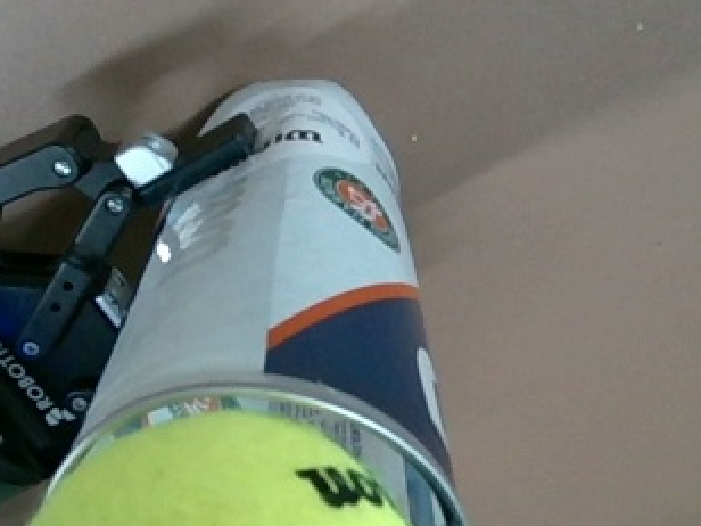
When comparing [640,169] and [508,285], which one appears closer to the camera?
[640,169]

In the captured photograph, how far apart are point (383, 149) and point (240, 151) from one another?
7.3cm

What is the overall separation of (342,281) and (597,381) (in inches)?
9.70

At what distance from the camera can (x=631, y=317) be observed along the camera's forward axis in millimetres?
384

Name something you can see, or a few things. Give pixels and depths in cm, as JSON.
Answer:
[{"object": "upright can", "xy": [283, 308], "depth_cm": 17.3}]

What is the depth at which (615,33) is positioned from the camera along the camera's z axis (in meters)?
0.319

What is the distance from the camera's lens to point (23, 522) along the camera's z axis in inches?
15.35

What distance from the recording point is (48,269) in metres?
0.274

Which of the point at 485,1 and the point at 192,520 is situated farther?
the point at 485,1

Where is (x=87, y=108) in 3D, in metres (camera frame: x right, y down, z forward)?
(-0.097, -0.057, 0.318)

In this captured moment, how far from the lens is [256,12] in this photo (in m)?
0.306

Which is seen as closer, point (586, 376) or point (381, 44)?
point (381, 44)

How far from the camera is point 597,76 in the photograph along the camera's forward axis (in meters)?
0.326

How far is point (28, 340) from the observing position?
0.272 meters

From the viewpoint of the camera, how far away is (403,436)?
0.499 feet

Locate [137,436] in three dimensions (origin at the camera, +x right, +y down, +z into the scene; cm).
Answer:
(-3.3, 2.7, 13.4)

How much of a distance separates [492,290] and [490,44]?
0.105 metres

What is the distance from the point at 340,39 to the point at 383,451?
0.196 meters
